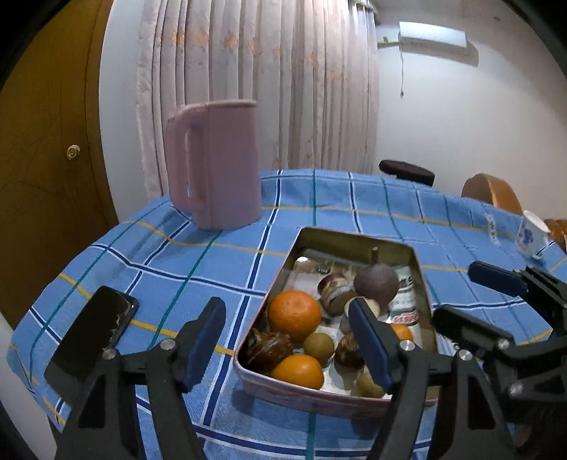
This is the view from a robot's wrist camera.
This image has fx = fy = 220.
Q1. Which is the more distant of the spot at pixel (200, 153) and the spot at pixel (400, 193)?
A1. the spot at pixel (400, 193)

Q2. Of the two, the spot at pixel (375, 140) and the spot at pixel (372, 349), which is closest to the camera?
A2. the spot at pixel (372, 349)

Q3. What depth does the camera see the spot at pixel (354, 133) at (m)?
A3. 1.909m

Q4. Say how far the spot at pixel (392, 261) is from the spot at pixel (375, 140). Answer in m.
A4. 2.546m

Q5. What's the distance to the spot at pixel (392, 261) from the camera position (m)?
A5. 0.263m

Q6. Distance of the spot at pixel (337, 74) from the lens (m)?
A6. 1.348m

